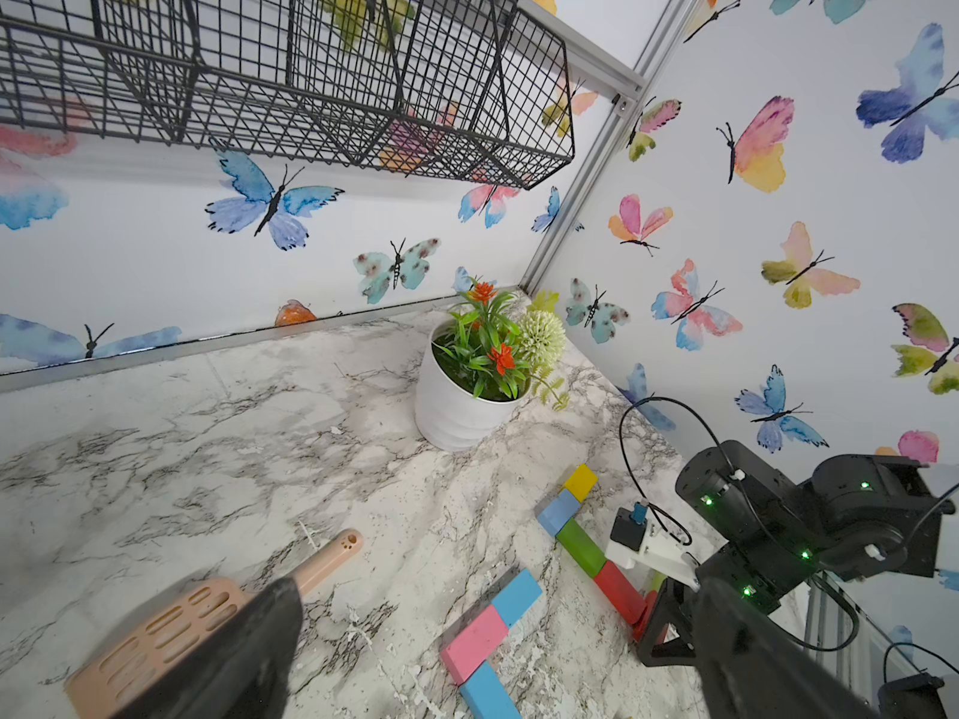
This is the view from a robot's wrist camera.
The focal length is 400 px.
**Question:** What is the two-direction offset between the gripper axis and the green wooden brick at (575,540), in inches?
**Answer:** right by 3.8in and down by 11.9in

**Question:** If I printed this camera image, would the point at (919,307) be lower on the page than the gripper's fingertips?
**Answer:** no

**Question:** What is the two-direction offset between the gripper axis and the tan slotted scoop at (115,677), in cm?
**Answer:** left by 23.8cm and down by 18.8cm

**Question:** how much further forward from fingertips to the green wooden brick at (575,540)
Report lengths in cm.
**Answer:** 27.9cm

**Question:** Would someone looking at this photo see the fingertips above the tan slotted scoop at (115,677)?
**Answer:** yes

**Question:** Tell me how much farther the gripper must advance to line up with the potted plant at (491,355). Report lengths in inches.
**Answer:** 12.2in

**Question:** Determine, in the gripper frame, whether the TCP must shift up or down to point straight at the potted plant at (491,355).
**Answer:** down

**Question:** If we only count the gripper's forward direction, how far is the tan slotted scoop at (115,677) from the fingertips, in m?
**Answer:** 0.080m

